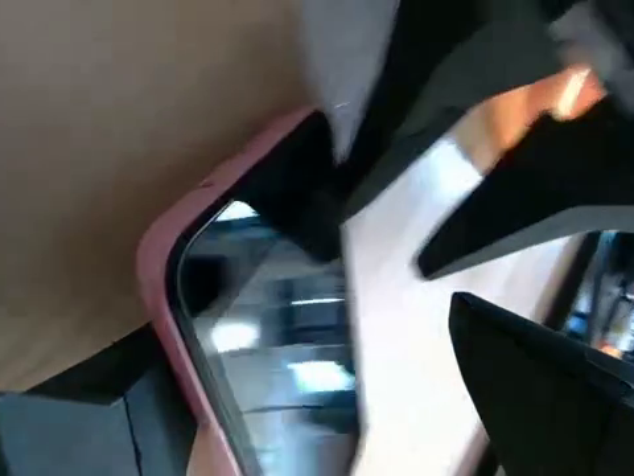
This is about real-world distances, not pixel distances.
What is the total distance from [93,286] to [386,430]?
0.189 meters

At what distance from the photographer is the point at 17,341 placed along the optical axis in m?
0.078

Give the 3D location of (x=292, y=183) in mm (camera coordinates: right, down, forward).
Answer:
(-6, -13, 101)

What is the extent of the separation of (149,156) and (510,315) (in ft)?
0.273

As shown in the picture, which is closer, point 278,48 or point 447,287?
point 278,48

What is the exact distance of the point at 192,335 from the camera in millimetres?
84

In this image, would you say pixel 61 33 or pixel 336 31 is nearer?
pixel 61 33

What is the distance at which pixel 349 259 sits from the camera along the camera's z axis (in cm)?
15.3

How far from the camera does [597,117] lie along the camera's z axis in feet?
0.414

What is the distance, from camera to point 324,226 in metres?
0.111

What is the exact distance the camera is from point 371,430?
21.5 centimetres

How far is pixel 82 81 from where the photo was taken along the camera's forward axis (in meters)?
0.074

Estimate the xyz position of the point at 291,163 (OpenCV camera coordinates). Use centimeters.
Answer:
(-0.6, -1.8, 10.0)

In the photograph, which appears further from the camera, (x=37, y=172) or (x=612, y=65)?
(x=612, y=65)

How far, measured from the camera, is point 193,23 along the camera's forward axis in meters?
0.087

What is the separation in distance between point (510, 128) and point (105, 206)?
19.0 cm

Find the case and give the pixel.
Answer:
(177, 266)

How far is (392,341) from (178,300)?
0.141 metres
